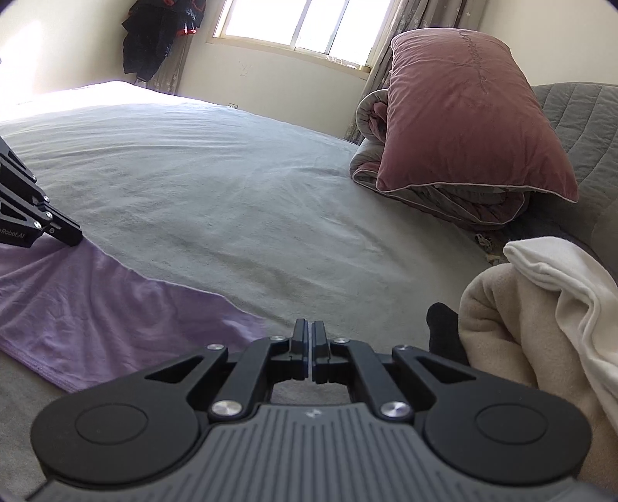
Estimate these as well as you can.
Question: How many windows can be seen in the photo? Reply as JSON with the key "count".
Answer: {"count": 1}

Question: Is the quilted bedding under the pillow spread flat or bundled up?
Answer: It is bundled up.

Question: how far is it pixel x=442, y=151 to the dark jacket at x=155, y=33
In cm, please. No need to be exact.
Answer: 237 centimetres.

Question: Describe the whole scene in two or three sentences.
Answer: A bed with a grey sheet fills most of the view, with a lilac cloth lying on it at the left and black robot grippers at the left and bottom edges. On the right are a dusky pink pillow on a bundled quilt, a grey padded headboard, and some beige and white soft fabric. Behind the bed is a pale wall with a bright window, and a dark garment hangs at the upper left.

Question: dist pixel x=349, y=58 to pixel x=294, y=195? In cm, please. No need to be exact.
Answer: 223 centimetres.

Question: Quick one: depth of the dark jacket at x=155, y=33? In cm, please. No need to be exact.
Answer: 149 centimetres.

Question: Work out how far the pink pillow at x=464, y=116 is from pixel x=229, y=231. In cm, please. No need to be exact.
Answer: 45 centimetres.

